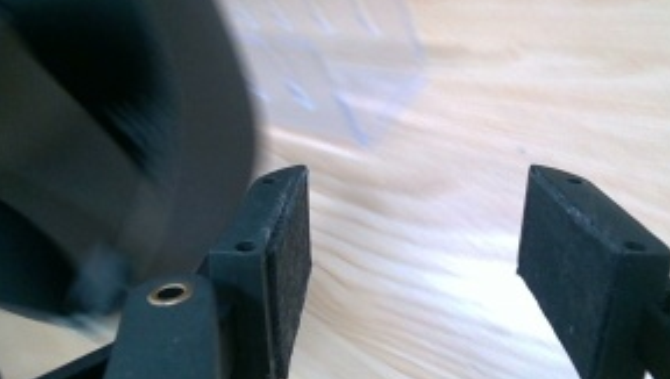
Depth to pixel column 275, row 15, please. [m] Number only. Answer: 0.345
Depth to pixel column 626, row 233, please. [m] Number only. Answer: 0.074
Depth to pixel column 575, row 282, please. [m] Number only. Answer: 0.082
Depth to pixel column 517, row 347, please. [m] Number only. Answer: 0.174
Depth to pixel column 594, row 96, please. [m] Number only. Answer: 0.230
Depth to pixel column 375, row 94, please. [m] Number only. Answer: 0.298
